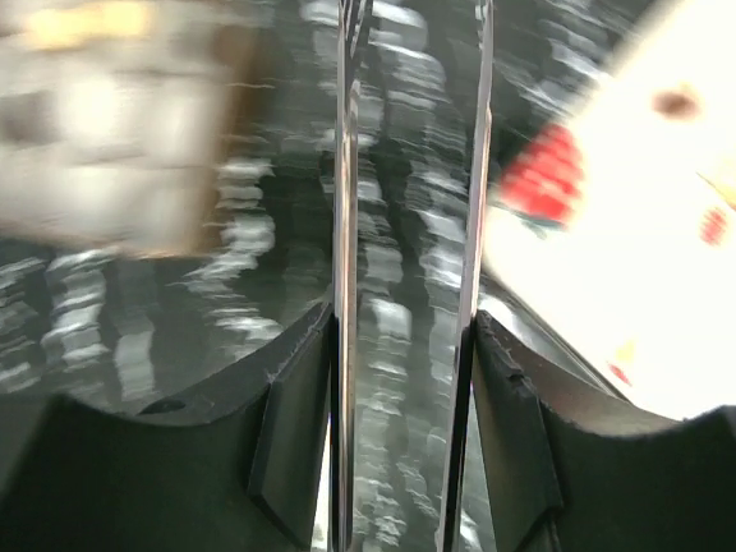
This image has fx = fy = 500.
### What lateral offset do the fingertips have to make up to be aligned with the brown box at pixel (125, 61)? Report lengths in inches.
8.0 inches to the left

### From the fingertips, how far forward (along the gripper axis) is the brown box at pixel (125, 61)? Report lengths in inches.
around 9.8 inches

